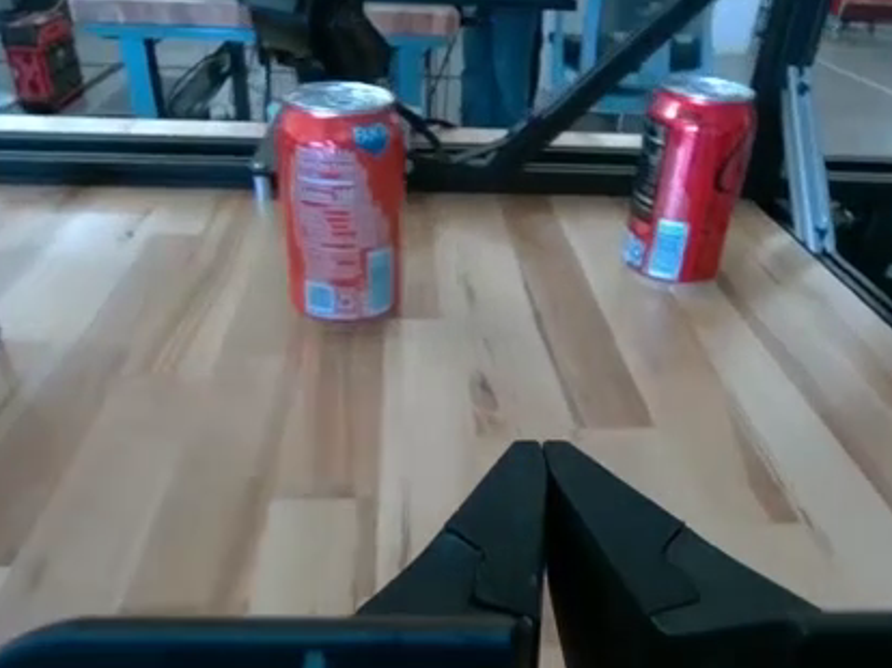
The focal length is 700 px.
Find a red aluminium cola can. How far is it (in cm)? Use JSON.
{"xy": [699, 123], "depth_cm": 40.6}
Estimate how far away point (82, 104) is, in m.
3.274
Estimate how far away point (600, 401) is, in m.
0.356
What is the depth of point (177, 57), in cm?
178.7
